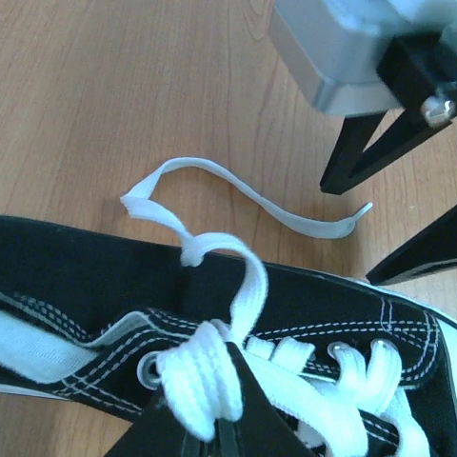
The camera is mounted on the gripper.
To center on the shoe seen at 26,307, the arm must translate left.
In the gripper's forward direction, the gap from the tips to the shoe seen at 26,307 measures 2.7 cm.
